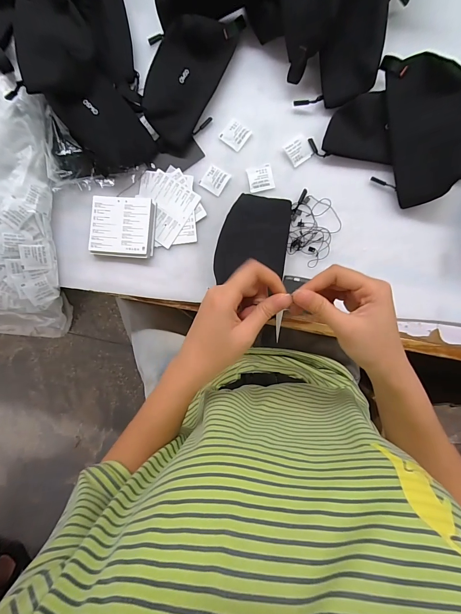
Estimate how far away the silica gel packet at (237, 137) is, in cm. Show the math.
Edge pixels: (243, 124), (227, 145)
True span: about 4.3 cm
Span in pixels = sqrt((243 - 227)^2 + (145 - 124)^2) = 26 px
Focal length: about 290 px
Distance = focal length * true span / span in pixels = 290 * 4.3 / 26 = 48.0 cm
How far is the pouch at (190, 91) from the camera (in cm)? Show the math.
Edge pixels: (232, 21), (169, 153)
True span: about 22.6 cm
Span in pixels = sqrt((232 - 169)^2 + (153 - 21)^2) = 146 px
Distance = focal length * true span / span in pixels = 290 * 22.6 / 146 = 44.9 cm
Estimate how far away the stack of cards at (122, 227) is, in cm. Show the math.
Edge pixels: (89, 227), (154, 227)
True span: about 10.5 cm
Span in pixels = 154 - 89 = 65 px
Distance = focal length * true span / span in pixels = 290 * 10.5 / 65 = 46.8 cm
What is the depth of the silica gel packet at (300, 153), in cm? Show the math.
Edge pixels: (285, 155), (309, 140)
True span: about 4.4 cm
Span in pixels = sqrt((309 - 285)^2 + (155 - 140)^2) = 28 px
Distance = focal length * true span / span in pixels = 290 * 4.4 / 28 = 45.6 cm
